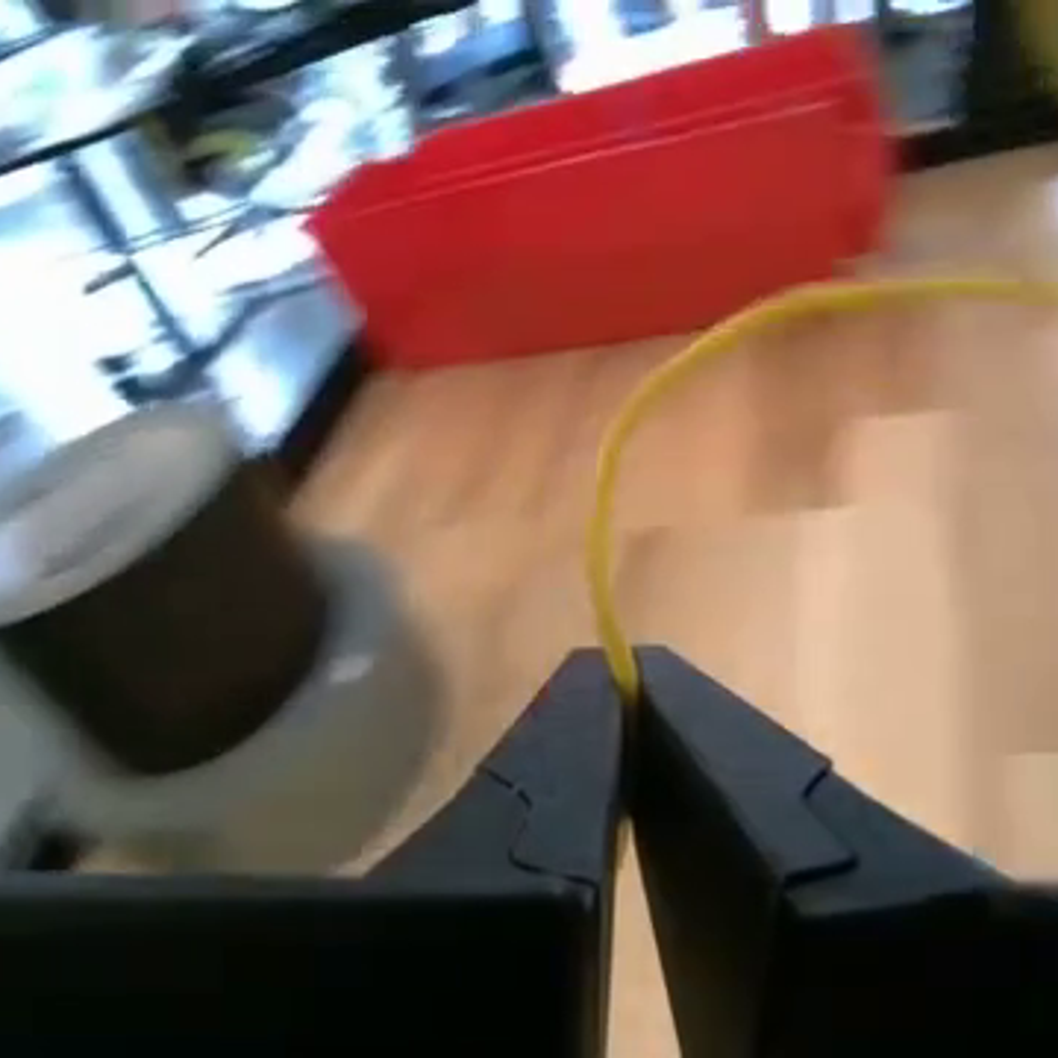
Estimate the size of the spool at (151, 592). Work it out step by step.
True span: about 9.1 cm
Opposite edges: (45, 697), (265, 481)
Apparent span = sqrt((265 - 45)^2 + (697 - 481)^2) = 308 px
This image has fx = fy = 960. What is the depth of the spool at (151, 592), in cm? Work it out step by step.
Distance = focal length * true span / apparent span = 960 * 9.1 / 308 = 28.4 cm
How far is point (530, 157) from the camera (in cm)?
54.1
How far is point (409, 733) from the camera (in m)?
0.327
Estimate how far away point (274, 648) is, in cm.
30.1
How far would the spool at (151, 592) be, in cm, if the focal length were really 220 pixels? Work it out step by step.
Distance = focal length * true span / apparent span = 220 * 9.1 / 308 = 6.5 cm
